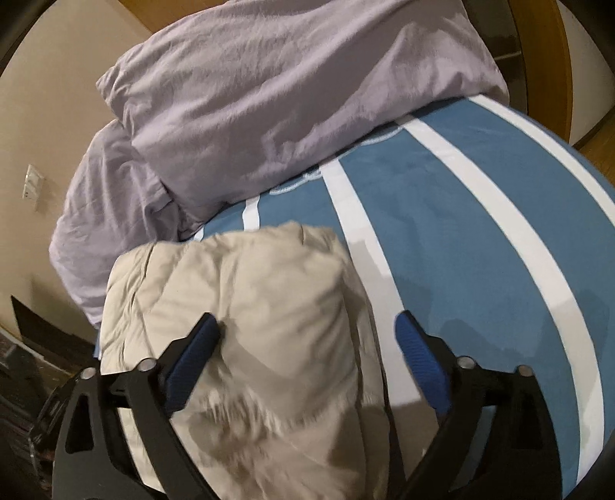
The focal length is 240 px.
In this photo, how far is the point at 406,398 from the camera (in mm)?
122

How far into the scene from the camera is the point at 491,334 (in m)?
0.112

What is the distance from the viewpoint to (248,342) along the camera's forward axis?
11.1 cm

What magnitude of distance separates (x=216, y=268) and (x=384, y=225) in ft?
0.482

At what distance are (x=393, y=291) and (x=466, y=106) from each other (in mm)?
287

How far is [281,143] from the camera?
0.930ft

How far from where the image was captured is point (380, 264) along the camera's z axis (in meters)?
0.188

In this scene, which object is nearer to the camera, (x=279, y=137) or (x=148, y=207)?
(x=279, y=137)

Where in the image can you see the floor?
(600, 135)

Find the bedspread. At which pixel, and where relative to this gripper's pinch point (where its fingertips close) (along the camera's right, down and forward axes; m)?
(461, 231), offset (0.125, -0.051, 0.032)

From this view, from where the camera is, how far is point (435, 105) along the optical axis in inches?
10.18

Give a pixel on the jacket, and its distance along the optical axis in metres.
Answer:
[249,280], 0.133 metres

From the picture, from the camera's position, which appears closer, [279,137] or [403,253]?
[403,253]

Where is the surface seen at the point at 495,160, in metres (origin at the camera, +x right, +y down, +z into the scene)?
(0.193, -0.091, 0.170)

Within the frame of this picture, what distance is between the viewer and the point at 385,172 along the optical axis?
0.240m

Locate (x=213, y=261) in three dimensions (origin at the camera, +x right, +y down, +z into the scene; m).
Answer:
(-0.064, 0.008, 0.154)

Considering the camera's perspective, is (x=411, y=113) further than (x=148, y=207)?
No

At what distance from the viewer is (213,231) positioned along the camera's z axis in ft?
1.216

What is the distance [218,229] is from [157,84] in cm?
25.6

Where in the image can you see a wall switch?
(32, 187)

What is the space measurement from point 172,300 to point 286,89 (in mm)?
252
